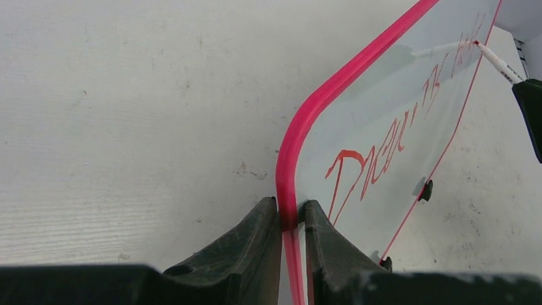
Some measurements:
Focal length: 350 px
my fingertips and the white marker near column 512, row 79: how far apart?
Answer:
30.8cm
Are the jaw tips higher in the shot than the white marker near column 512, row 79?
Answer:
no
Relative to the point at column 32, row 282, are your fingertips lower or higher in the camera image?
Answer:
higher
